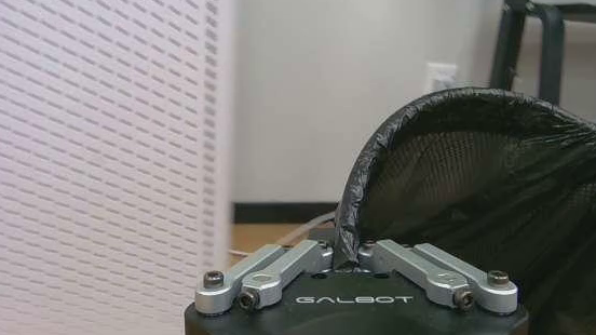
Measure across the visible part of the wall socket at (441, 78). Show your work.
Physical size ≈ 7.6 cm
Endpoints: (425, 77), (455, 80)
Apparent size = sqrt((455 - 425)^2 + (80 - 77)^2) = 30 px
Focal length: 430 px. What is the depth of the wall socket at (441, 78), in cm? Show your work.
Distance from the camera = focal length * physical size / apparent size = 430 * 7.6 / 30 = 108.9 cm
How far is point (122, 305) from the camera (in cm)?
51.3
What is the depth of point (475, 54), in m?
1.081
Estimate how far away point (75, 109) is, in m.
0.443
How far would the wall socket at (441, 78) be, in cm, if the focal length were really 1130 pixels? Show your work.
Distance from the camera = focal length * physical size / apparent size = 1130 * 7.6 / 30 = 286.3 cm
